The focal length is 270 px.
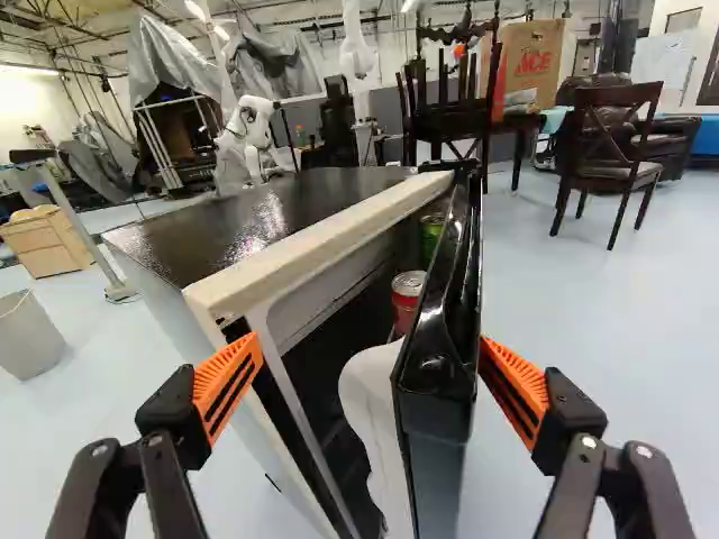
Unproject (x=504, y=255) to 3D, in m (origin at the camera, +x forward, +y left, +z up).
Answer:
(1.789, -0.888, 0.163)

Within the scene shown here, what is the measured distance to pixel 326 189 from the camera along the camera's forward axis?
0.464 metres

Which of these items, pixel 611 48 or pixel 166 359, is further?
pixel 611 48

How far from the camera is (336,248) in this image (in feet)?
0.911

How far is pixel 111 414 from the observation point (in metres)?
1.072

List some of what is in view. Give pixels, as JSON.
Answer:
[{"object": "green can", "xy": [431, 231]}, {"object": "fridge door", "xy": [438, 365]}, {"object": "red can", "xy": [406, 290]}]

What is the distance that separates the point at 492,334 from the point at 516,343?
9.9 centimetres

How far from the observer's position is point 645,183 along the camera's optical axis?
63.88 inches

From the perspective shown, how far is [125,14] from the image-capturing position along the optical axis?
14.938ft

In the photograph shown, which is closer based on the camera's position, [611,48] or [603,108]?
[603,108]

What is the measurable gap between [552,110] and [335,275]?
2.506 meters

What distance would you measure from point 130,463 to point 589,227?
8.482ft

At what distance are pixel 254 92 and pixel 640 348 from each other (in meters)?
4.008

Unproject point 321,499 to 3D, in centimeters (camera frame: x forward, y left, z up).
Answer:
(35.4, 6.6, -29.1)

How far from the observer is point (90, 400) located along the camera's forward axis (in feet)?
3.781

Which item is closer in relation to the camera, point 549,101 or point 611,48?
point 549,101

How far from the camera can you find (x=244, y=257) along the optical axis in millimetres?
257

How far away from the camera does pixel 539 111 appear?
1.986m
